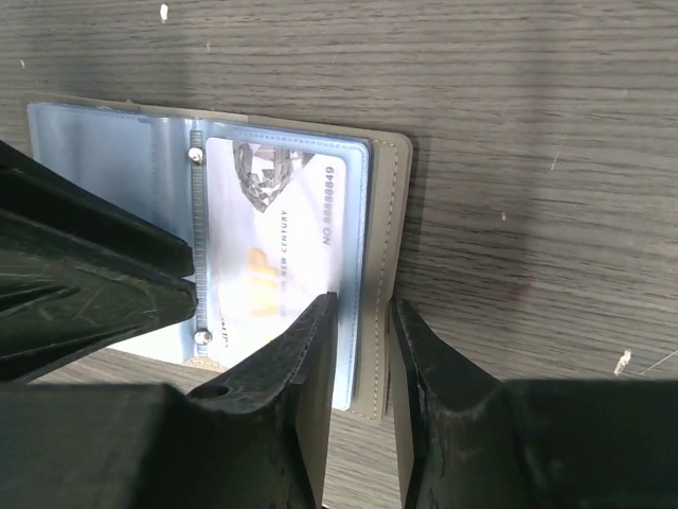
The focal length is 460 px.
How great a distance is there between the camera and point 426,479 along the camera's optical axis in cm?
6.3

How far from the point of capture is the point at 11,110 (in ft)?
0.691

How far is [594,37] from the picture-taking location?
0.109 m

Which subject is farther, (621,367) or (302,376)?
(621,367)

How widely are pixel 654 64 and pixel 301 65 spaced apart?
0.320 ft

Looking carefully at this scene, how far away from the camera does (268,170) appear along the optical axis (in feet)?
0.506

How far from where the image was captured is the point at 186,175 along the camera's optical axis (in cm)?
17.1

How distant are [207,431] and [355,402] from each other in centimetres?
13.3

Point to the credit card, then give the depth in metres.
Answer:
(279, 234), 0.159 metres

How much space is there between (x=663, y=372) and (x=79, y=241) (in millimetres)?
169

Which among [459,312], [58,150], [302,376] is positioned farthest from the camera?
[58,150]

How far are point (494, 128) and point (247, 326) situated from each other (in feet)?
0.368

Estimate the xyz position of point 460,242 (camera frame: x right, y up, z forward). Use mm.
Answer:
(37, 4, 138)

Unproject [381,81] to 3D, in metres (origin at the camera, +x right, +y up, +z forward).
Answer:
(0.013, 0.051, 0.136)

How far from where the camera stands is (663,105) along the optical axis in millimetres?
107

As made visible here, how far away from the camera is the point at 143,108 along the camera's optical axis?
17.7cm

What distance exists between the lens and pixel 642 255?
0.117 metres

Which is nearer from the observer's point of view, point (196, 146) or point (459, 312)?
point (459, 312)
